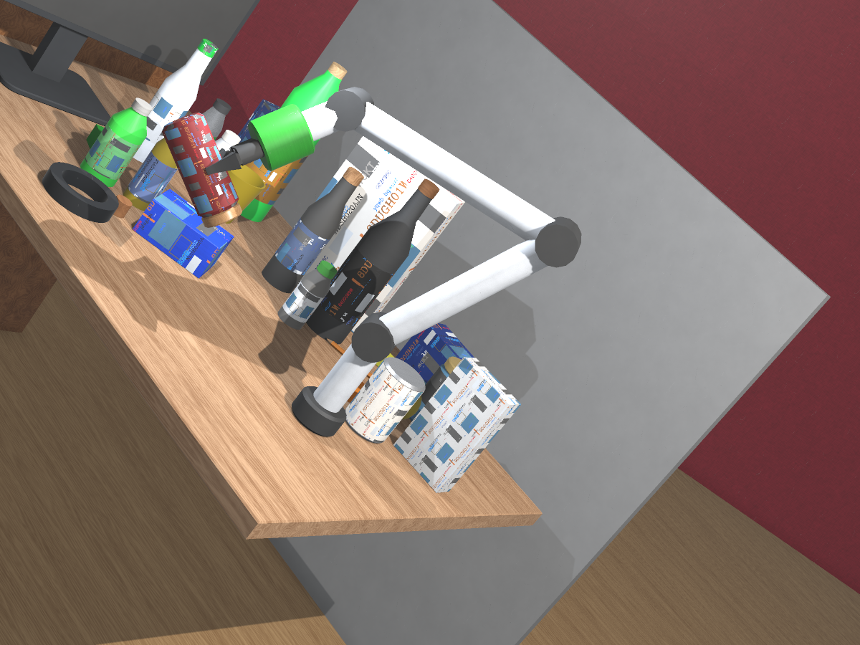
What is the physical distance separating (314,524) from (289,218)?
1.349m

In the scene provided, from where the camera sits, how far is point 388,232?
210.5cm

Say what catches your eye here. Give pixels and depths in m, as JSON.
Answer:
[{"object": "bottle", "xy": [151, 176], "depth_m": 2.087}]

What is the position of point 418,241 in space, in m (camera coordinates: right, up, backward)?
(-0.018, 0.132, -2.204)

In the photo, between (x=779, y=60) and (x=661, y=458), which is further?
(x=779, y=60)

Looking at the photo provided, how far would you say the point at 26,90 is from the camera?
2183 mm

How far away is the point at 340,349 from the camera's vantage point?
215.0 cm

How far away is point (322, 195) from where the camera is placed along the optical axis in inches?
88.23

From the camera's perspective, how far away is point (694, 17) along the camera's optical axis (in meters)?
4.566

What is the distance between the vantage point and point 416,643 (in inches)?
103.67

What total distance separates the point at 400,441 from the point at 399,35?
112.9 centimetres

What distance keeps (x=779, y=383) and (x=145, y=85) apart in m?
3.126

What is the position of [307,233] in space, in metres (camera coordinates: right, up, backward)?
(-0.197, 0.144, -2.171)

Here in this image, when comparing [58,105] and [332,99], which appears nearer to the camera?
[332,99]

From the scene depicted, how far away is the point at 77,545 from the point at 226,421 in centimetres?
84.4

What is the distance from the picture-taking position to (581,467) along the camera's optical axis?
8.120 ft

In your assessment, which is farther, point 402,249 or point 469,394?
point 402,249

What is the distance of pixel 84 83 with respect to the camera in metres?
2.388
